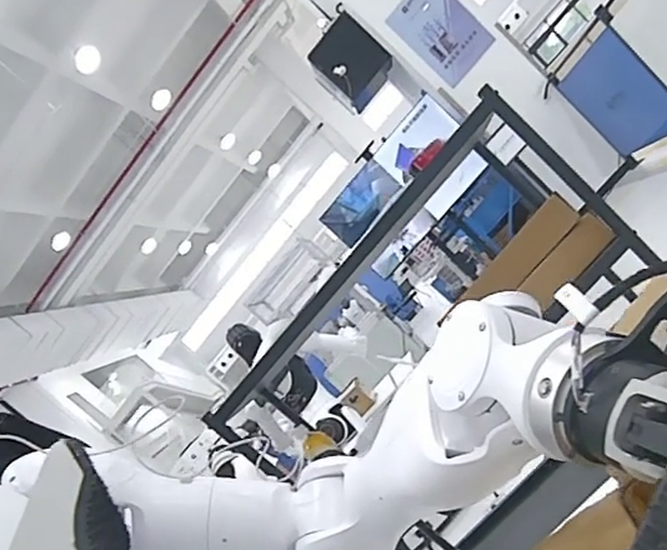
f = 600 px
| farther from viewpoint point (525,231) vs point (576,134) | Point (576,134) |
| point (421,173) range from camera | 1.0 m |
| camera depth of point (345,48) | 4.3 m |
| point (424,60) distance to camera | 4.0 m |
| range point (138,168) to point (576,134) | 3.4 m |
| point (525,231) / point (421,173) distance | 0.2 m |
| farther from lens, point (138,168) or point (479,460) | Point (138,168) |
